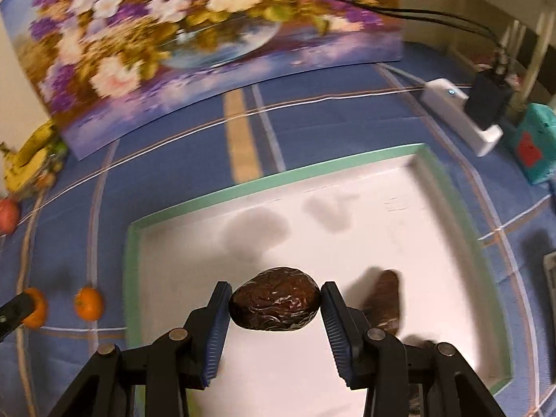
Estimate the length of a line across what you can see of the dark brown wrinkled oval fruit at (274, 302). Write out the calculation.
True span ~ 3.0 cm
Edges: (274, 267), (274, 331)
Span in the image = 331 - 267 = 64 px
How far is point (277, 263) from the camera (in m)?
0.197
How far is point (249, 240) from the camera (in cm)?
20.9
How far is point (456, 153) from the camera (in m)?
0.213
